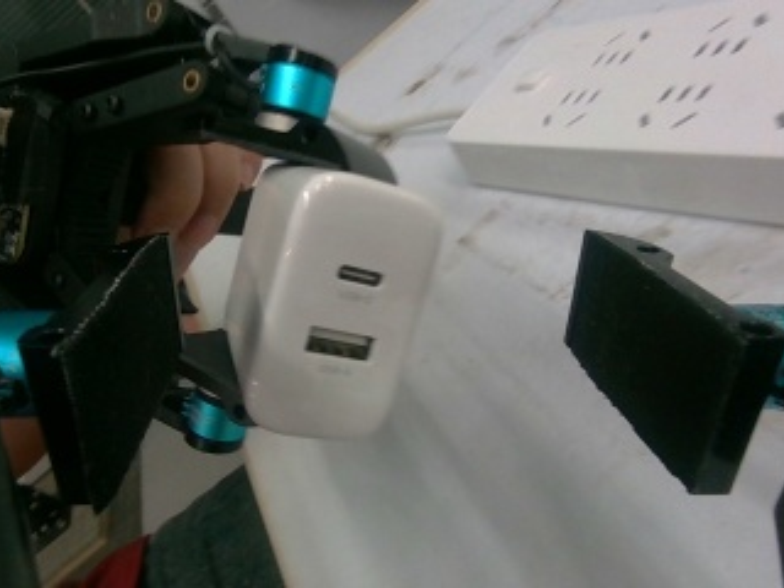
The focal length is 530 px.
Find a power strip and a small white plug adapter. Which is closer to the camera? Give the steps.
Power strip: at (674, 111), depth ≈ 18.7 cm
Small white plug adapter: at (292, 349), depth ≈ 11.1 cm
Compare the depths: 11.1 < 18.7
Closer: small white plug adapter
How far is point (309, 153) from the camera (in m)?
0.122
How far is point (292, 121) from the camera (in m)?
0.122
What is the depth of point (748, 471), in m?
0.133
